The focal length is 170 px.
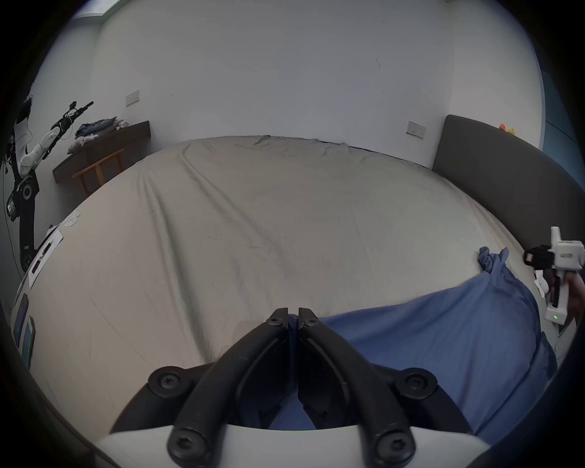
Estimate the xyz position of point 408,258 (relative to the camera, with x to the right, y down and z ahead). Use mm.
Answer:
(199, 41, 256)

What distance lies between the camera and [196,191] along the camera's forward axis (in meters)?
0.381

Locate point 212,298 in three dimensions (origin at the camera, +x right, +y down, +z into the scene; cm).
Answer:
(-9.5, 7.5, 18.1)

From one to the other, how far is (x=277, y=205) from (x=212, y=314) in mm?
239

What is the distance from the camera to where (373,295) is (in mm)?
200

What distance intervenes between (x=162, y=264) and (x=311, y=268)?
0.218 meters

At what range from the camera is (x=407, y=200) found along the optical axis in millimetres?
448

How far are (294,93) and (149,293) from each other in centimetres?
117.1

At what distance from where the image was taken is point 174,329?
0.143 m

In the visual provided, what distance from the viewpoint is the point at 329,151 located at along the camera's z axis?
2.648 ft

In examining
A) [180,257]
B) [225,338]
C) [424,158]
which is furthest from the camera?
[424,158]

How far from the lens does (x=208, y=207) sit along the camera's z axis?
0.328 metres

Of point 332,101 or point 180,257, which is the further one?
point 332,101

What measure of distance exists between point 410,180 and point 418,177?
0.151 meters

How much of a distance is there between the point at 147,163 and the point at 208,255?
2.609 ft

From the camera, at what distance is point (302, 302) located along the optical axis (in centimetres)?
18.9

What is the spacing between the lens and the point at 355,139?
1.010 metres

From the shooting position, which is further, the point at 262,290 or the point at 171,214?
the point at 171,214

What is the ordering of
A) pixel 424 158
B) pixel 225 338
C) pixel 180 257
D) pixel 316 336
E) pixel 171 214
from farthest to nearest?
pixel 424 158 > pixel 171 214 > pixel 180 257 > pixel 225 338 > pixel 316 336

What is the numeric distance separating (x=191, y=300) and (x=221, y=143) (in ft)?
2.978

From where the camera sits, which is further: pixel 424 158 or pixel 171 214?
pixel 424 158

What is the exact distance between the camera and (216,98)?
0.823 m

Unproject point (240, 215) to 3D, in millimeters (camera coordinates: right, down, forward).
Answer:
(-97, -37, 312)
